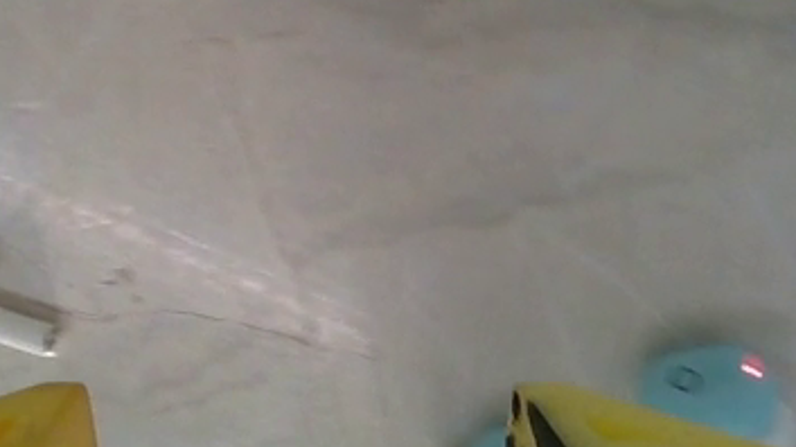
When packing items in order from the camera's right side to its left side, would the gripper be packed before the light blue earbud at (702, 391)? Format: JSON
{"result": "no"}
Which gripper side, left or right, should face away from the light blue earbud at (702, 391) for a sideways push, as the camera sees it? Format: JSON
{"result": "left"}
